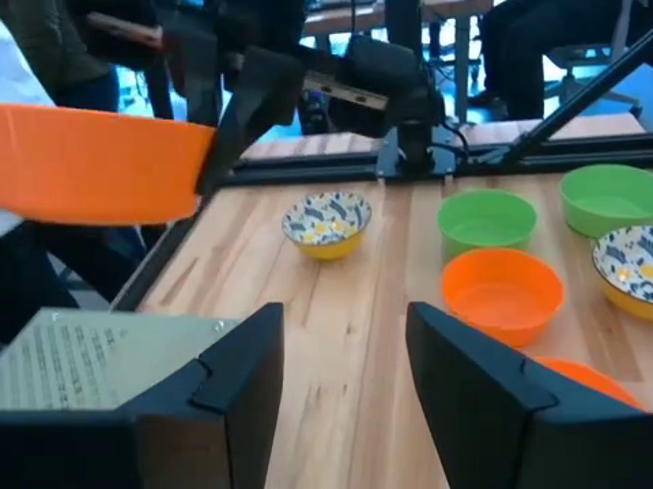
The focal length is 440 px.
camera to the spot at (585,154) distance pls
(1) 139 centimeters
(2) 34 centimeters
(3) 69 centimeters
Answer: (3)
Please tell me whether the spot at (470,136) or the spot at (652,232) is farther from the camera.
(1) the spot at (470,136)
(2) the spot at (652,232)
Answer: (1)
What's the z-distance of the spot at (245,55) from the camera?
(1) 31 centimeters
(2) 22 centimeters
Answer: (2)
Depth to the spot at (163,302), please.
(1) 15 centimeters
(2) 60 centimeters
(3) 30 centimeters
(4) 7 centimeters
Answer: (2)
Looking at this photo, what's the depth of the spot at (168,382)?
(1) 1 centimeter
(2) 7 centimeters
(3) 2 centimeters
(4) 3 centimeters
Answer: (2)
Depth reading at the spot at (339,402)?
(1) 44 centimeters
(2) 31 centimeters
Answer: (1)
